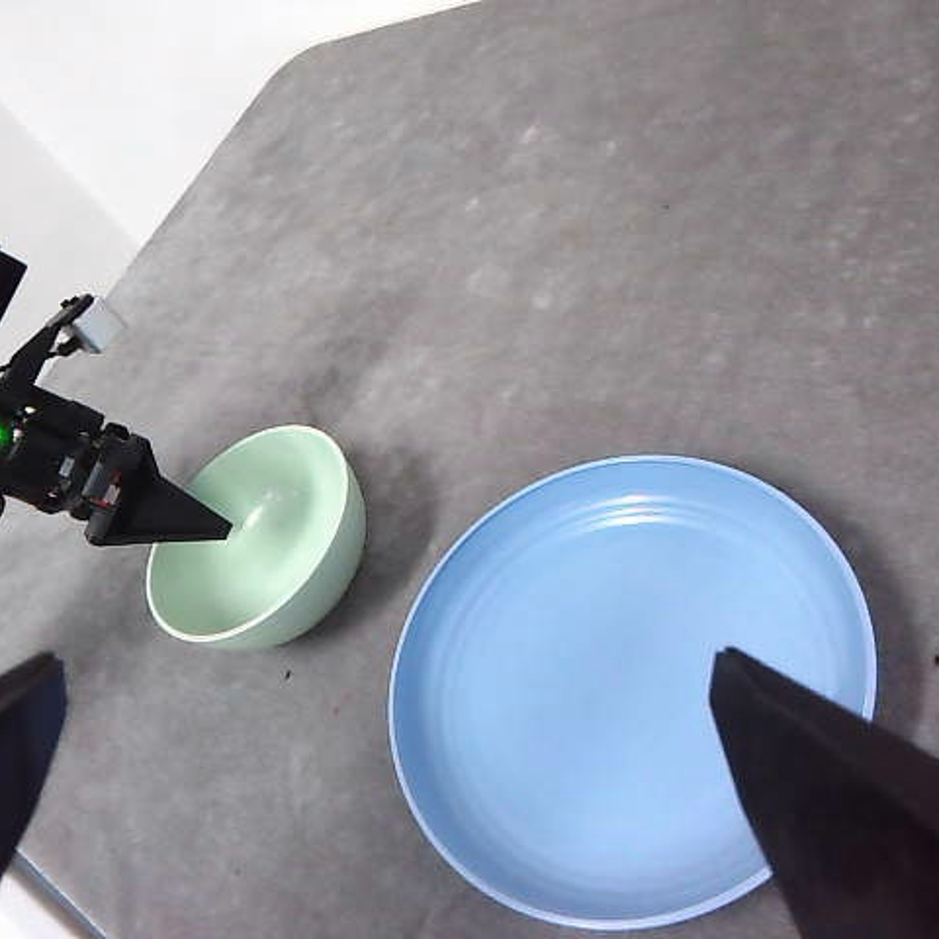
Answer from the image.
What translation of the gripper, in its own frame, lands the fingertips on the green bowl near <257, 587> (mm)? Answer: 76 mm to the left / 180 mm down / 350 mm forward
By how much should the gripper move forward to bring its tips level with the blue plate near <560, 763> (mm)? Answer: 191 mm
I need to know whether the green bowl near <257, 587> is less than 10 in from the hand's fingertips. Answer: no
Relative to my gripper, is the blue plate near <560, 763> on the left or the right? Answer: right
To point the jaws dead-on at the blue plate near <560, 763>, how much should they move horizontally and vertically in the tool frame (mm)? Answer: 71 mm to the right / 174 mm down
